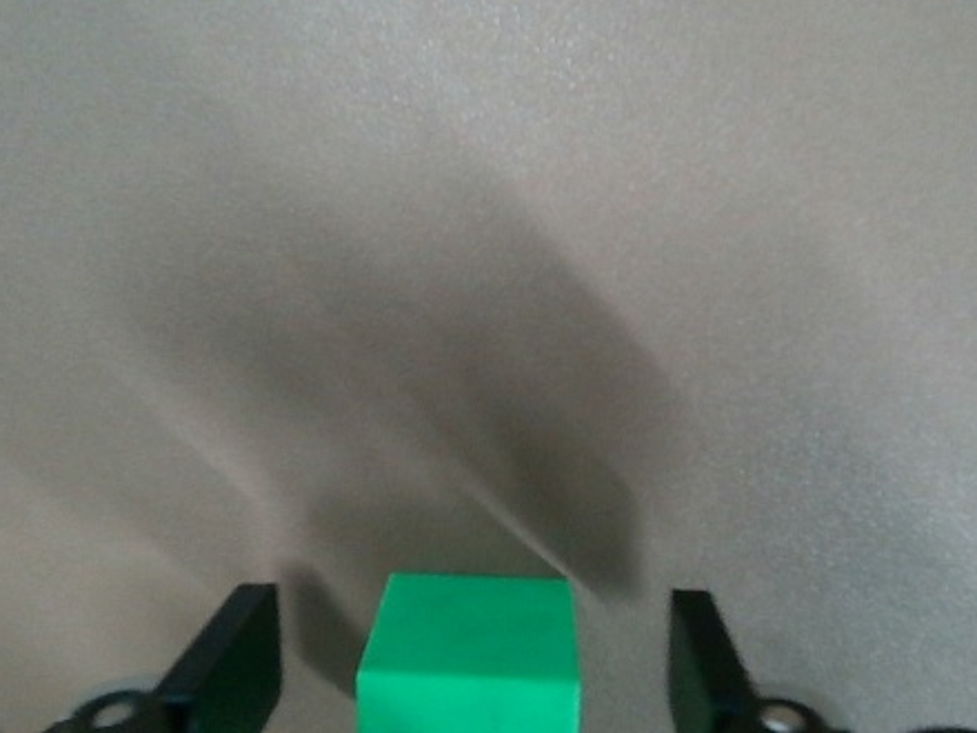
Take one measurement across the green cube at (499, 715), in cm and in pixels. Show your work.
Physical size ≈ 3.2 cm
Endpoints: (356, 715), (580, 715)
Size in pixels = 580 - 356 = 224 px
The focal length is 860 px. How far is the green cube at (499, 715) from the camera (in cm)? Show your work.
Distance from the camera = focal length · physical size / size in pixels = 860 · 3.2 / 224 = 12.3 cm
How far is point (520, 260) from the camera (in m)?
0.145
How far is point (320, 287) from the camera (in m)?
0.146
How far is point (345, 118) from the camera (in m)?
0.140
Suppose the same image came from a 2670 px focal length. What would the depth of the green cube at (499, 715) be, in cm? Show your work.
Distance from the camera = focal length · physical size / size in pixels = 2670 · 3.2 / 224 = 38.1 cm
